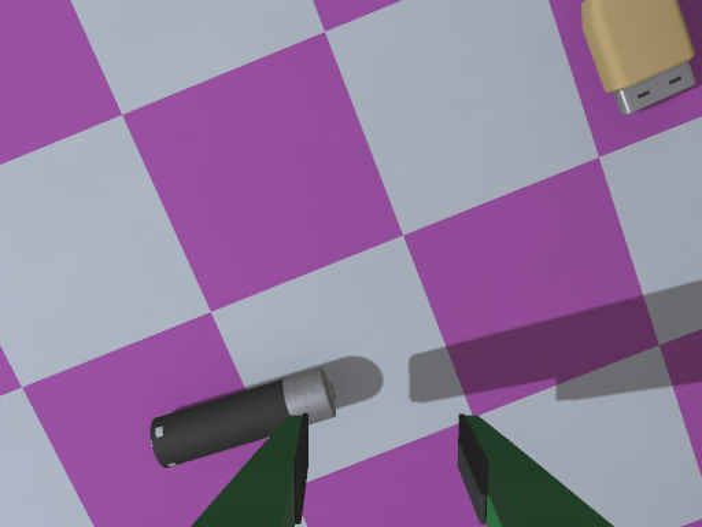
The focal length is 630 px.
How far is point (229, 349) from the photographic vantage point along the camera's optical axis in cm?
18.2

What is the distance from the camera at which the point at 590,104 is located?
0.572 ft

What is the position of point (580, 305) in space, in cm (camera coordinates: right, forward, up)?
(6.7, 18.4, -1.2)

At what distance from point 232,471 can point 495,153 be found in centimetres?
12.0

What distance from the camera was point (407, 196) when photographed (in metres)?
0.177

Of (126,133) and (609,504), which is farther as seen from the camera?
(609,504)

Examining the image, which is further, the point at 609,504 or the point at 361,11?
the point at 609,504

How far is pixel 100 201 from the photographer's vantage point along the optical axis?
174 mm

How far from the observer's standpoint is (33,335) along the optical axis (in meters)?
0.179

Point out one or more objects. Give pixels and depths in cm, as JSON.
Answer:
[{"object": "battery", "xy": [240, 417], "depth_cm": 17.1}, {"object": "plug", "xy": [639, 50], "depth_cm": 16.2}]

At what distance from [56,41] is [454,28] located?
4.16 inches

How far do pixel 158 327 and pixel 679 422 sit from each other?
0.518ft

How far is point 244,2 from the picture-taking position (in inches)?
6.56

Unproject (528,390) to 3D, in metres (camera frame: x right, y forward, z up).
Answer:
(0.053, 0.188, -0.038)

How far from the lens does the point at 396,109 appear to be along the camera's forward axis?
0.566 ft

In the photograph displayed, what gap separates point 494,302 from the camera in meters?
0.183

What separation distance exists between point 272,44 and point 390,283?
73 millimetres
